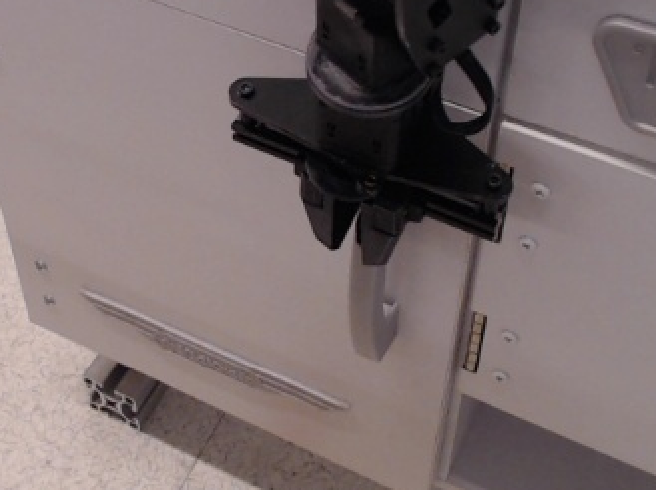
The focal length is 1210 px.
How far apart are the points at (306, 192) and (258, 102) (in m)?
0.037
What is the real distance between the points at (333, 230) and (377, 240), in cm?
2.1
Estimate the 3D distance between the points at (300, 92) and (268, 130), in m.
0.022
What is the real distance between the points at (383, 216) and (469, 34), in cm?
8.6
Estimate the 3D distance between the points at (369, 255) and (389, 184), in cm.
4.3
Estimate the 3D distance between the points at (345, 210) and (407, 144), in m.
0.058
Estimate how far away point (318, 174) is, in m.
0.424
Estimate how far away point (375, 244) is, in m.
0.441
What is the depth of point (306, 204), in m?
0.441
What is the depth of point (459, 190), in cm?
40.0
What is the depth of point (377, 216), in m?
0.423
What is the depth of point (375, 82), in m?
0.360
